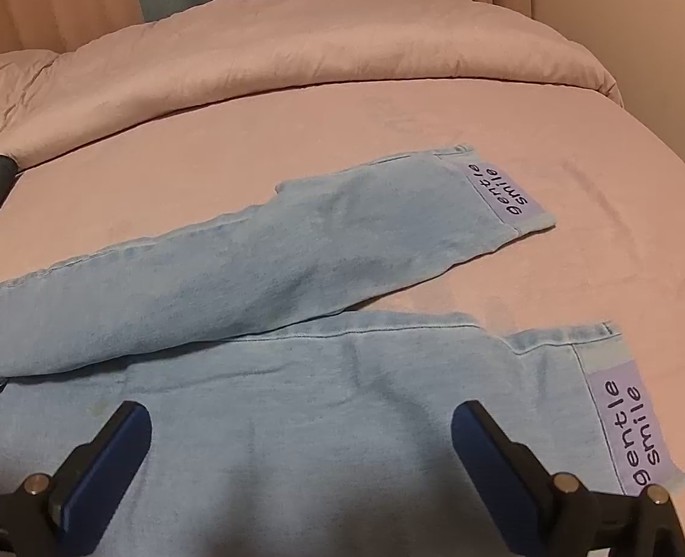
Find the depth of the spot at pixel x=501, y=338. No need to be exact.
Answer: 0.23 m
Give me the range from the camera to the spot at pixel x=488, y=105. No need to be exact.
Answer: 0.47 m
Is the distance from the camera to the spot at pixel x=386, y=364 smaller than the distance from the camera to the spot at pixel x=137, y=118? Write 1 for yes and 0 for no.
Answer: 1
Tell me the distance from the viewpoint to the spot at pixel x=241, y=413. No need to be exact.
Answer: 0.20 m
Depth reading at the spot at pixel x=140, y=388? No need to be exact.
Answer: 0.21 m
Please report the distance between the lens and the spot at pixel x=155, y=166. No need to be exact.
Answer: 0.42 m
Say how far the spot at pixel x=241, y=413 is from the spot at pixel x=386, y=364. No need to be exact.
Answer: 0.09 m
